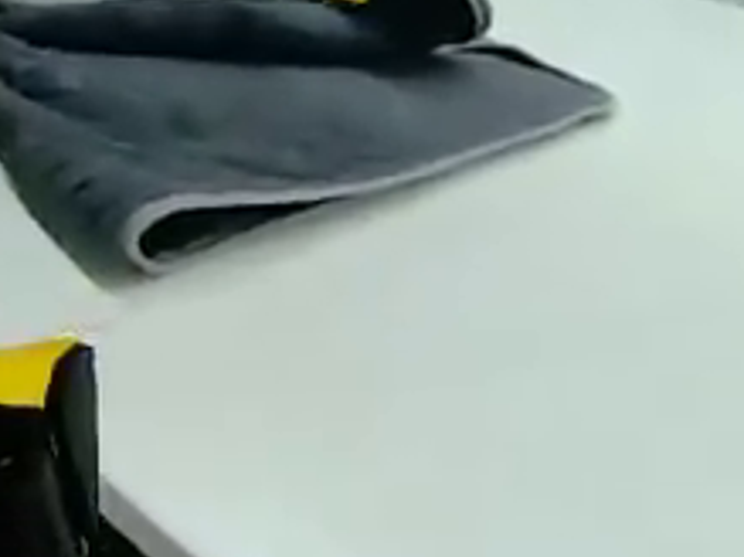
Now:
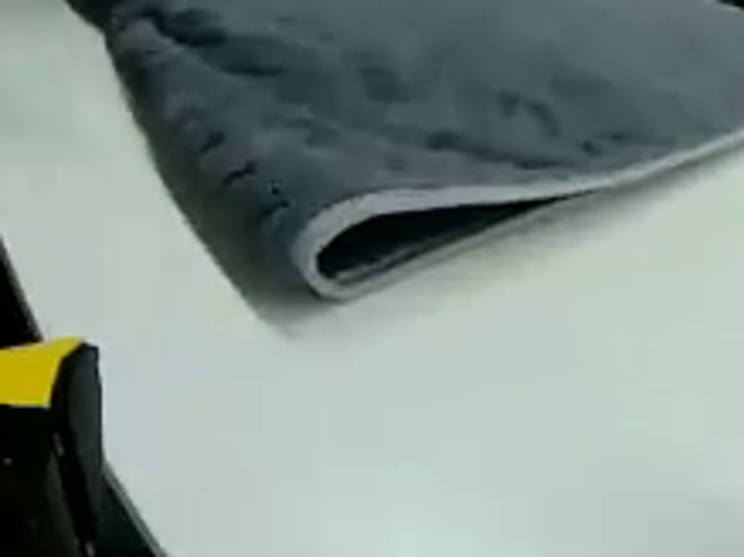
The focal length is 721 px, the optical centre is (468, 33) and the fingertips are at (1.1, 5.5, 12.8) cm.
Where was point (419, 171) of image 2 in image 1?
[215, 180]
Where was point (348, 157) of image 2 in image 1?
[163, 175]
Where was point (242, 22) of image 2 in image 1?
[75, 77]
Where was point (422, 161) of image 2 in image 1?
[218, 174]
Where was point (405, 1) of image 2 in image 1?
[209, 56]
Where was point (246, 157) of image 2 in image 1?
[83, 176]
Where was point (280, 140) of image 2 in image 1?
[109, 164]
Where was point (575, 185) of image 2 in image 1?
[335, 188]
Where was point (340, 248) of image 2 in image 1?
[155, 233]
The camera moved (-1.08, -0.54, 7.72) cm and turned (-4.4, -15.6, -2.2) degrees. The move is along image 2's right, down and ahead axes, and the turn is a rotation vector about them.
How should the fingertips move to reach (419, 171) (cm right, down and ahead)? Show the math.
Match in image 1: (215, 180)
Lens distortion: too large to triangulate
Depth by eye ≈ 19.4 cm
Right of the camera = (x − centre x) × depth ÷ focal length = (419 − 468) × 19.4 ÷ 721 = -1.3 cm
Down from the camera = (y − centre y) × depth ÷ focal length = (171 − 33) × 19.4 ÷ 721 = 3.7 cm
Offset = (right, down, depth) − fingertips = (-1.3, 3.7, 19.4) − (1.1, 5.5, 12.8) = (-2.4, -1.8, 6.6) cm
If I closed now, would that point be between the fingertips? no
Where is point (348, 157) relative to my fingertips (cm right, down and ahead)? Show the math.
Match in image 1: (163, 175)
Lens distortion: too large to triangulate
Depth by eye ≈ 19.4 cm
Right of the camera = (x − centre x) × depth ÷ focal length = (348 − 468) × 19.4 ÷ 721 = -3.2 cm
Down from the camera = (y − centre y) × depth ÷ focal length = (157 − 33) × 19.4 ÷ 721 = 3.3 cm
Offset = (right, down, depth) − fingertips = (-3.2, 3.3, 19.4) − (1.1, 5.5, 12.8) = (-4.3, -2.2, 6.6) cm
If I closed now, would that point be between the fingertips? no
